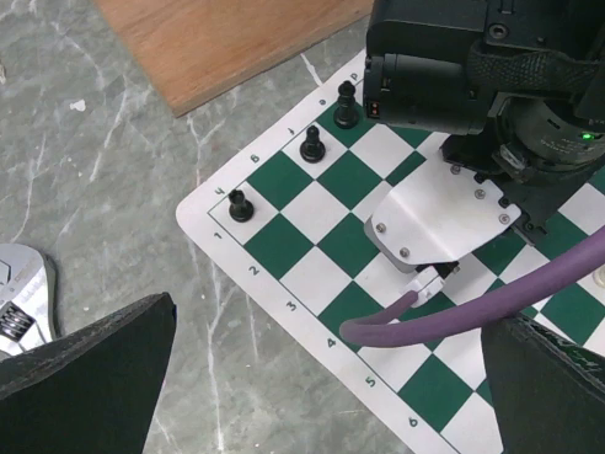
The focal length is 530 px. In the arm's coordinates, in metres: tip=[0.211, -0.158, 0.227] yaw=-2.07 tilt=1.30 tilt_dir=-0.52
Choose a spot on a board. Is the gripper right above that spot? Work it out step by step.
Board: pixel (300, 256)
Spot straight below the gripper: (314, 404)
Offset right in the image: about -0.014 m
Offset up in the image: about 0.101 m
Image right, in the arm's axes = (cos(yaw), sin(yaw)) = (cos(-2.07), sin(-2.07)) = (-0.479, -0.878)
Image up, in the arm's axes = (-sin(yaw), cos(yaw)) = (0.878, -0.479)
Move = offset right * image right + offset up * image up = -0.014 * (-0.479, -0.878) + 0.101 * (0.878, -0.479) = (0.095, -0.036) m
Goal = tip + move = (0.211, -0.158) + (0.095, -0.036) = (0.306, -0.194) m
Length of the move = sqrt(0.095^2 + (-0.036)^2) = 0.102 m
Lined up (within 0.02 m)? 0.102 >= 0.02, so no
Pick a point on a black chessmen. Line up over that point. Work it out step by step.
Black chessmen: pixel (242, 209)
Spot straight below the gripper: (314, 404)
Offset right in the image: about -0.056 m
Offset up in the image: about 0.131 m
Image right, in the arm's axes = (cos(yaw), sin(yaw)) = (cos(-2.07), sin(-2.07)) = (-0.479, -0.878)
Image up, in the arm's axes = (-sin(yaw), cos(yaw)) = (0.878, -0.479)
Move = offset right * image right + offset up * image up = -0.056 * (-0.479, -0.878) + 0.131 * (0.878, -0.479) = (0.142, -0.014) m
Goal = tip + move = (0.211, -0.158) + (0.142, -0.014) = (0.353, -0.172) m
Length of the move = sqrt(0.142^2 + (-0.014)^2) = 0.143 m
Lined up before moving (within 0.02 m)? 0.143 >= 0.02, so no
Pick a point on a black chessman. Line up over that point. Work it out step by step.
Black chessman: pixel (347, 115)
Spot straight below the gripper: (314, 404)
Offset right in the image: about 0.017 m
Offset up in the image: about 0.211 m
Image right, in the arm's axes = (cos(yaw), sin(yaw)) = (cos(-2.07), sin(-2.07)) = (-0.479, -0.878)
Image up, in the arm's axes = (-sin(yaw), cos(yaw)) = (0.878, -0.479)
Move = offset right * image right + offset up * image up = 0.017 * (-0.479, -0.878) + 0.211 * (0.878, -0.479) = (0.177, -0.116) m
Goal = tip + move = (0.211, -0.158) + (0.177, -0.116) = (0.388, -0.274) m
Length of the move = sqrt(0.177^2 + (-0.116)^2) = 0.212 m
Lined up before moving (within 0.02 m)? 0.212 >= 0.02, so no
